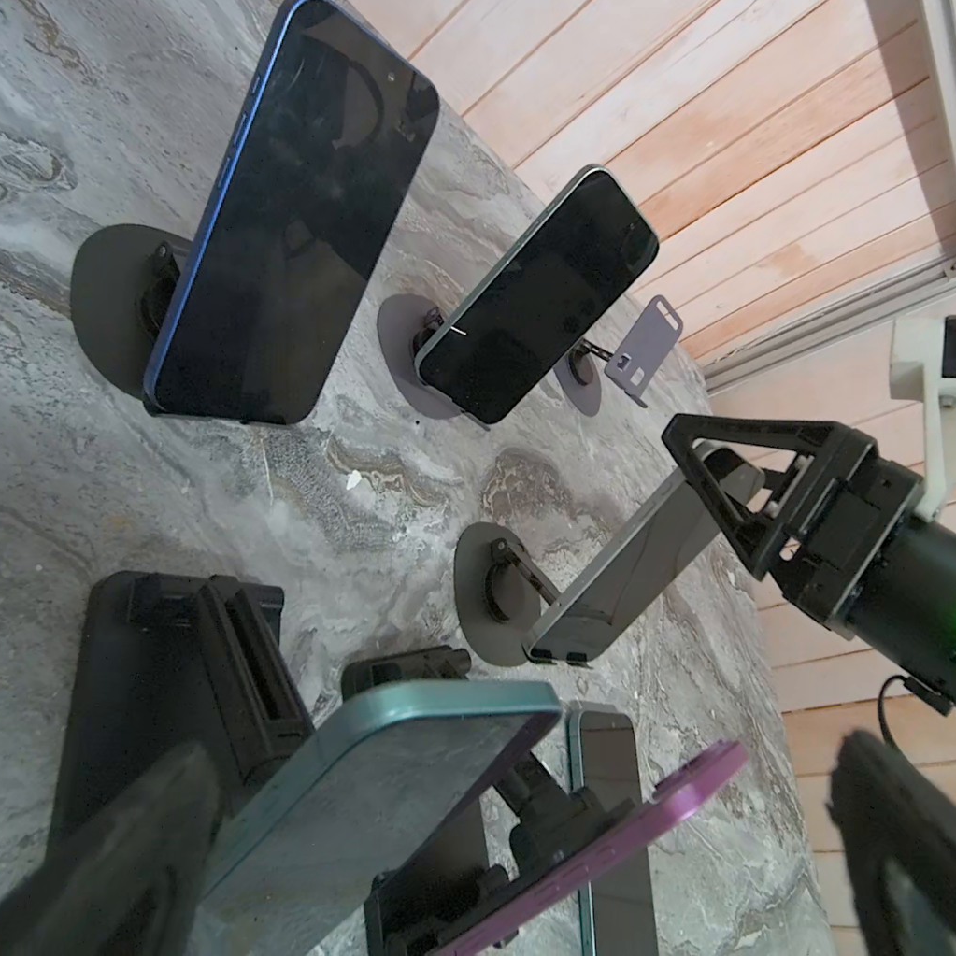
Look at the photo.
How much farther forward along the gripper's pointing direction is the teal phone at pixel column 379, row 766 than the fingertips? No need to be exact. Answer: 1 inch.
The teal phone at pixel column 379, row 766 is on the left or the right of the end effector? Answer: Left.
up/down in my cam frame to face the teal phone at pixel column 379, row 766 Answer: Down.
